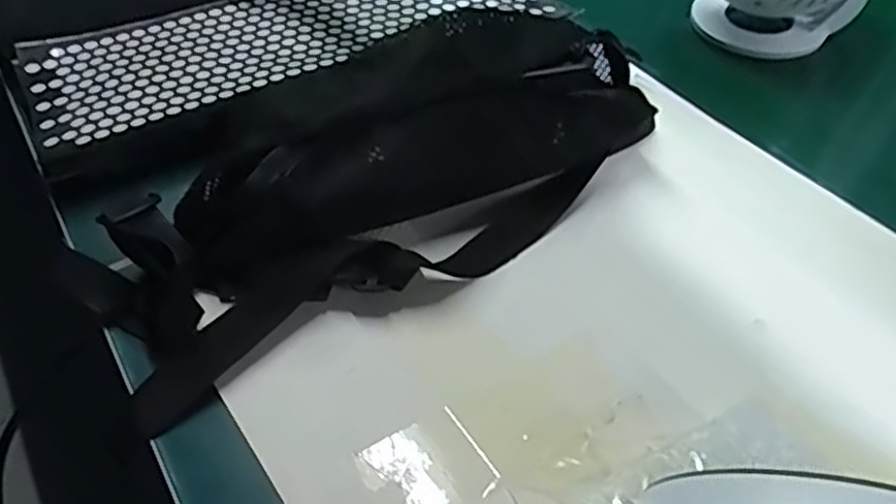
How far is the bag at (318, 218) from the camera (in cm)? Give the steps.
Edges: (105, 323), (625, 50)
Physical size ≈ 31.7 cm
Size in the image = √((625 − 105)² + (323 − 50)²) = 587 px
Focal length ≈ 720 px
Depth = focal length × physical size / size in the image = 720 × 31.7 / 587 = 38.9 cm
